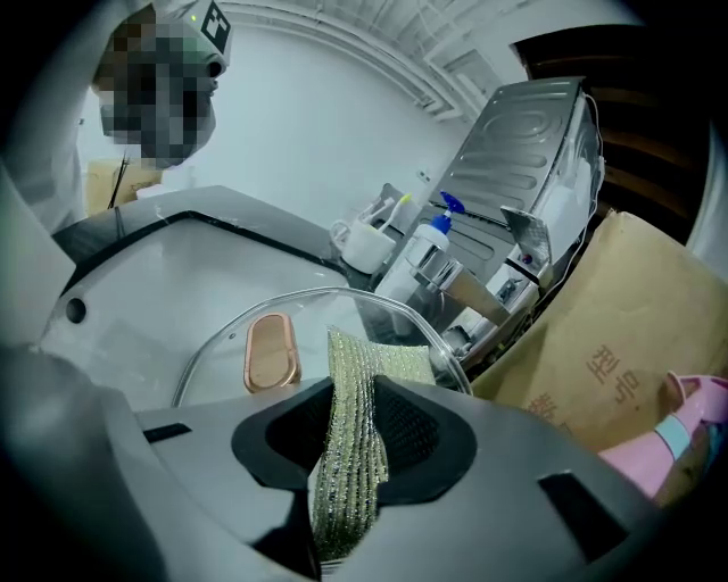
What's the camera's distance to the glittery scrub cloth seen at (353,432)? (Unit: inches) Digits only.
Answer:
3.6
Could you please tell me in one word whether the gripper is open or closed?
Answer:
Closed
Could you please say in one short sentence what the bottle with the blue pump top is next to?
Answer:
The bottle is next to the metal faucet.
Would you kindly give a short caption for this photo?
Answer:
Gripper holding a scrub cloth at a sink
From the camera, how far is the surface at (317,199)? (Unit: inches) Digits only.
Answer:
72.0
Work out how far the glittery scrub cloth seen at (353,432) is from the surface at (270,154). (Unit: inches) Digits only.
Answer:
90.6
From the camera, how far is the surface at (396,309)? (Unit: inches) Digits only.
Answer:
8.9
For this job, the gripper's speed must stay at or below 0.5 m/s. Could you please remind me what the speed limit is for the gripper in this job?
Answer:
0.5 m/s
